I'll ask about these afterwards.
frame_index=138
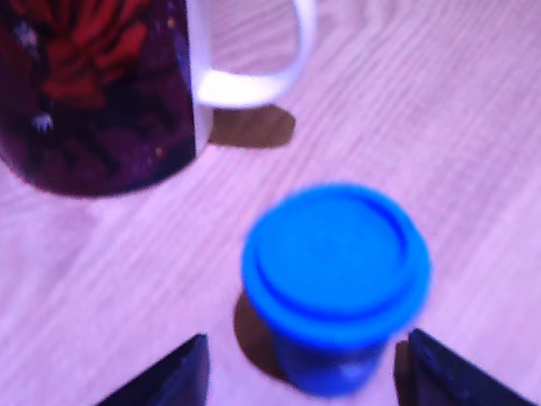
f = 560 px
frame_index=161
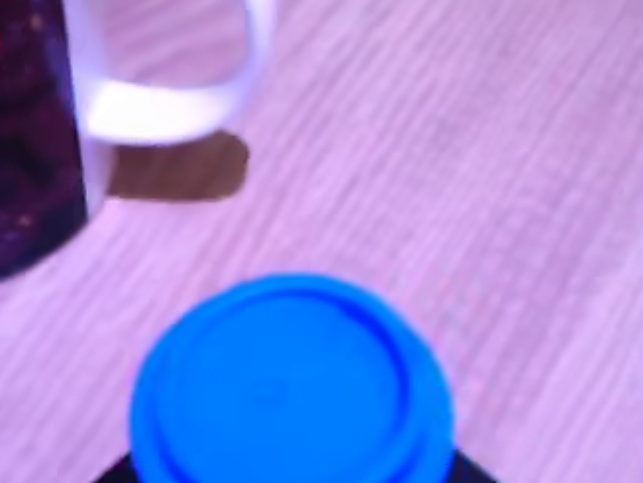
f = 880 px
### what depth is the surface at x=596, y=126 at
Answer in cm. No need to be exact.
Approximately 20 centimeters

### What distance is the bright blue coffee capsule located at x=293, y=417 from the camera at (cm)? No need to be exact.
Approximately 9 centimeters

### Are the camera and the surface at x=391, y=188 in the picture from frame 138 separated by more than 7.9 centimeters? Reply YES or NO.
YES

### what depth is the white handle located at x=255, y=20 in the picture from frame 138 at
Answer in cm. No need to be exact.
Approximately 25 centimeters

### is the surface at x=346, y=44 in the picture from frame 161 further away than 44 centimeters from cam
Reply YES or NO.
NO

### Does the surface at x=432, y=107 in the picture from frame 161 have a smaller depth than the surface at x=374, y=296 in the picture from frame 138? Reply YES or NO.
NO

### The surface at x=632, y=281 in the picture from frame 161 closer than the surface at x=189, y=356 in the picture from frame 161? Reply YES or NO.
NO

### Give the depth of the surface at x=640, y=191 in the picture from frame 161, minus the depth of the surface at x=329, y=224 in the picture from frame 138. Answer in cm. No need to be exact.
7 centimeters

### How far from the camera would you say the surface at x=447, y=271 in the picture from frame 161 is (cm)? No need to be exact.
Approximately 17 centimeters

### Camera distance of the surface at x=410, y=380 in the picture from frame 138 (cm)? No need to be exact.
Approximately 12 centimeters

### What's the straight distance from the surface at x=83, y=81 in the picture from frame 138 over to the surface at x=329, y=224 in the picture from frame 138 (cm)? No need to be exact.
Approximately 7 centimeters

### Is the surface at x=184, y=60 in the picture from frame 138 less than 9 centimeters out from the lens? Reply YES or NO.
NO

